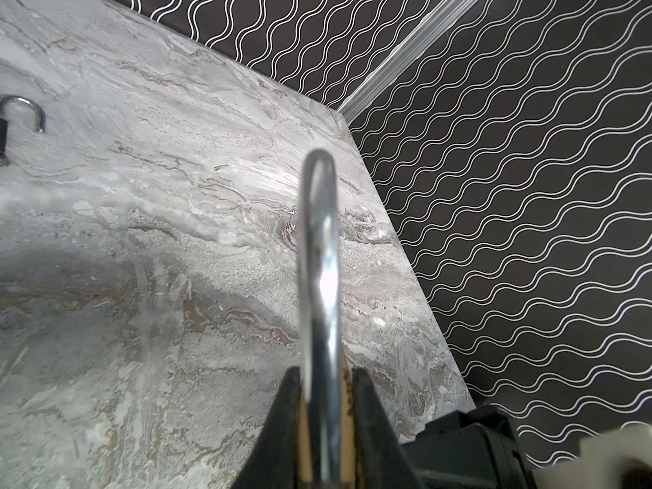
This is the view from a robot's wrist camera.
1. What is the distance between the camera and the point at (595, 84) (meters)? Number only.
0.435
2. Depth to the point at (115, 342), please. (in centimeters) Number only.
20.9
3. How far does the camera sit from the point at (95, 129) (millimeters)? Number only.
255
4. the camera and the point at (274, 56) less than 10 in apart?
No.
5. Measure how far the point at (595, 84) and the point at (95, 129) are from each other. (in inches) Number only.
27.9
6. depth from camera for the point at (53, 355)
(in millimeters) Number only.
185
